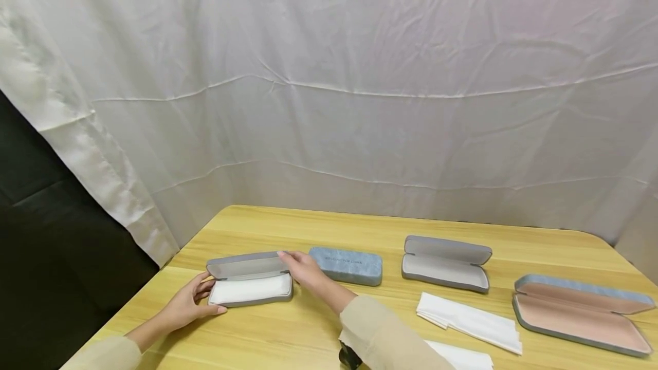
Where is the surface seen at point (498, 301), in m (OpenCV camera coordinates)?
(0.319, 0.239, 0.458)

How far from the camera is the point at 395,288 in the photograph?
19.27 inches

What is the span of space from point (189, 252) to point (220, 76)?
1.550 ft

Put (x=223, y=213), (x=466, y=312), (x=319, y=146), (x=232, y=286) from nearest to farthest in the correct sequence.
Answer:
(x=466, y=312) → (x=232, y=286) → (x=319, y=146) → (x=223, y=213)

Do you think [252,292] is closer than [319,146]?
Yes

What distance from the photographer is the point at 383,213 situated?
2.334 ft

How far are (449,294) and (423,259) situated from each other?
0.09 meters

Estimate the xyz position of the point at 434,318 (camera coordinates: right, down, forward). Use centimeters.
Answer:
(18.7, 25.7, 42.8)

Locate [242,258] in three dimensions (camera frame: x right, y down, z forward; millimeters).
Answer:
(-172, 162, 490)

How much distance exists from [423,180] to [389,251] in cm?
21.6

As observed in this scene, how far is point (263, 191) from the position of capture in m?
0.75

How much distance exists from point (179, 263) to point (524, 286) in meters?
0.71

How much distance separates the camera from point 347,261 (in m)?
0.52

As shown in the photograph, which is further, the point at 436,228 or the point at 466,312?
the point at 436,228

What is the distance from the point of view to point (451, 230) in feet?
2.10

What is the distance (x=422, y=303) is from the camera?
455 millimetres

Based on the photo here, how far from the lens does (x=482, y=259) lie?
0.50 m

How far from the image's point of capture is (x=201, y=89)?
0.58 metres

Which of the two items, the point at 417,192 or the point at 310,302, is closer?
the point at 310,302

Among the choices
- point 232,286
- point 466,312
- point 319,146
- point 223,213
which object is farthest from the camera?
point 223,213

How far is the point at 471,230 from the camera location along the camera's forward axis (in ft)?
2.09

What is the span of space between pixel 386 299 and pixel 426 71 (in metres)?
0.50

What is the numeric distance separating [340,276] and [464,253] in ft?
0.85
